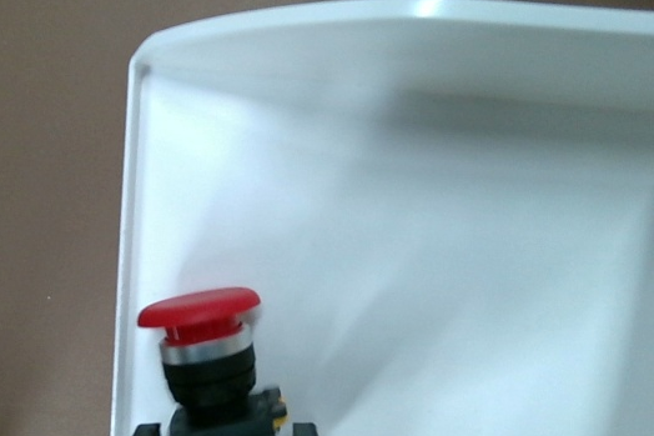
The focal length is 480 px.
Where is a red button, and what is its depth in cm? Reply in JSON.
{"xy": [200, 316], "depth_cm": 14.4}
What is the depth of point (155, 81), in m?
0.159
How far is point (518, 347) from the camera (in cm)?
17.4
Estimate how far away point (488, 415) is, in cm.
17.7
